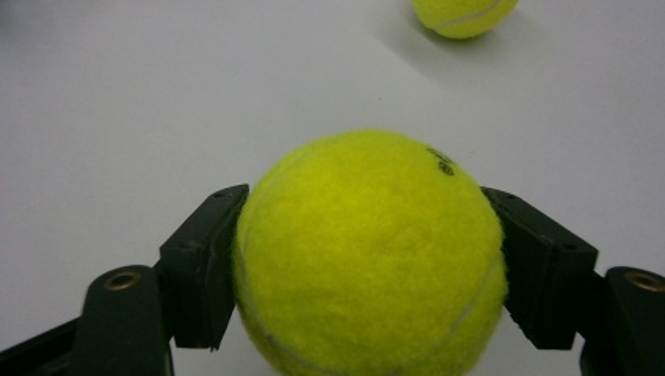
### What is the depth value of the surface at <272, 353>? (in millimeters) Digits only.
70

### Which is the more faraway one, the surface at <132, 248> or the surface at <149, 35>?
surface at <149, 35>

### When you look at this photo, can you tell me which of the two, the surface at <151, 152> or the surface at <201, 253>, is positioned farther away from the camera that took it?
surface at <151, 152>

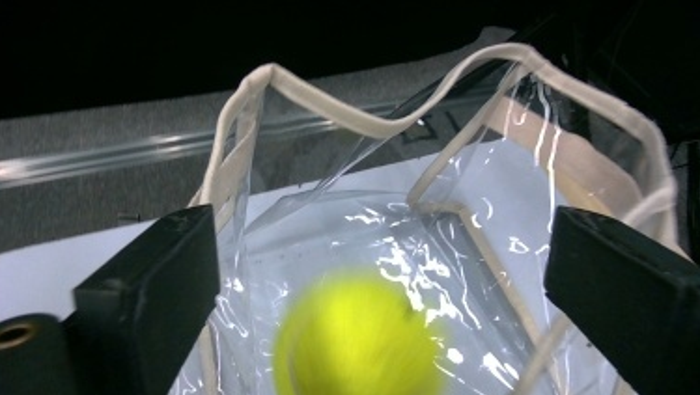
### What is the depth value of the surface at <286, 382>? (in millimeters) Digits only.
290

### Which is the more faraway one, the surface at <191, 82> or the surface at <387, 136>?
surface at <191, 82>

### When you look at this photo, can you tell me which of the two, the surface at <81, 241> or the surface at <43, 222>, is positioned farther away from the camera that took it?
surface at <43, 222>

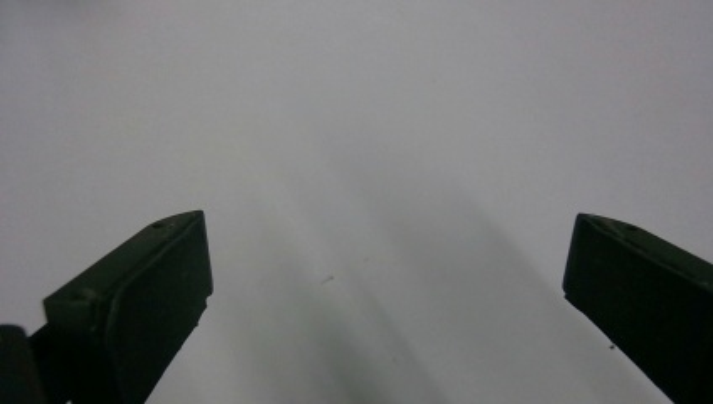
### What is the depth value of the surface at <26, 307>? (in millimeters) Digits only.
145

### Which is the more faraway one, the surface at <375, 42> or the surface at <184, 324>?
surface at <375, 42>

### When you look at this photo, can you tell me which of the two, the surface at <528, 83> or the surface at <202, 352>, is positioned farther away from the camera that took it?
surface at <528, 83>

